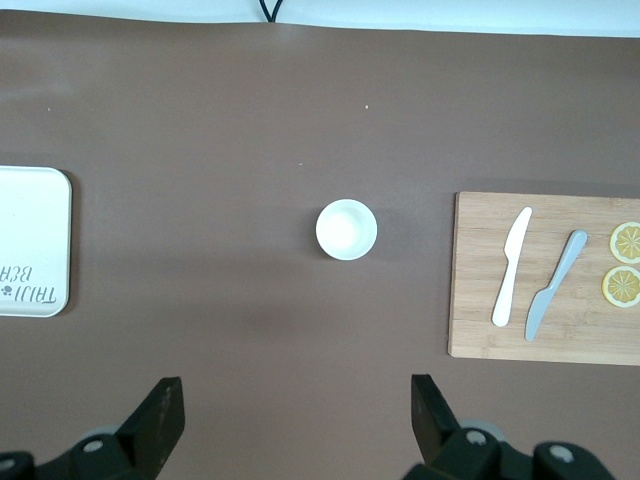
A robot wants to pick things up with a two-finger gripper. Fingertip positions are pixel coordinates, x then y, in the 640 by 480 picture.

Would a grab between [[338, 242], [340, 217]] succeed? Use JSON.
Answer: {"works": false, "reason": "too_narrow"}

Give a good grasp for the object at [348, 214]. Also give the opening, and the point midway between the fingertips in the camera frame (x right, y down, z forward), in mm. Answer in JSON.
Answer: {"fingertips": [[331, 259], [368, 206]], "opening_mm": 90, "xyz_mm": [38, -12, 540]}

